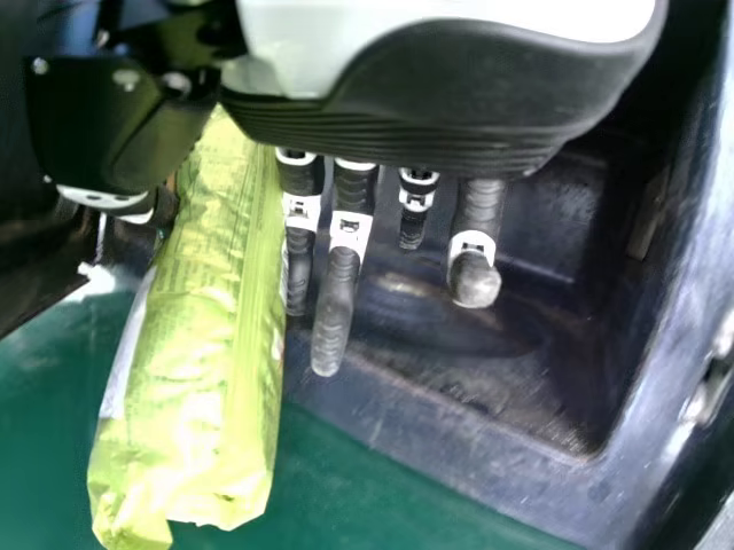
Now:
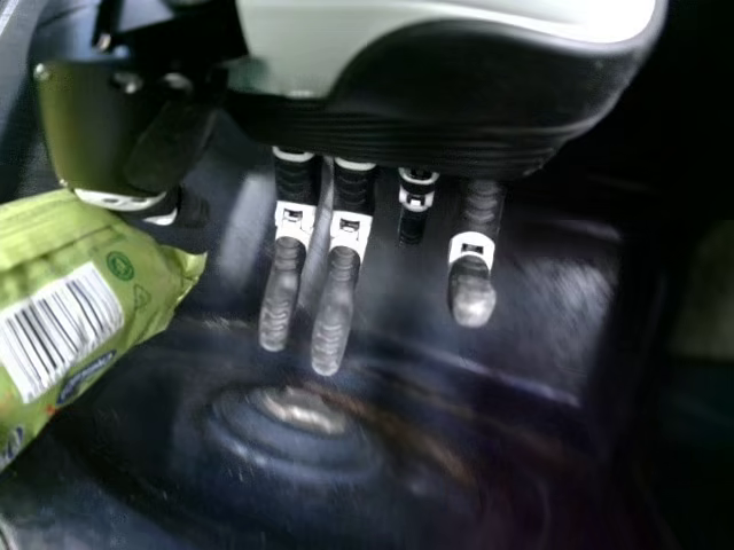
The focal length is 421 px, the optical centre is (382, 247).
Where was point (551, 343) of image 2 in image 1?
[556, 238]
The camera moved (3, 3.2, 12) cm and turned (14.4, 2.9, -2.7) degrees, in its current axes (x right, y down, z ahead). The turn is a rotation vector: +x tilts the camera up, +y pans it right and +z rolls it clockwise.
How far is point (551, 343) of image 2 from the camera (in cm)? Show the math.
Same point in image 1: (556, 238)
Lens distortion: too large to triangulate
Depth by eye: about 36.1 cm
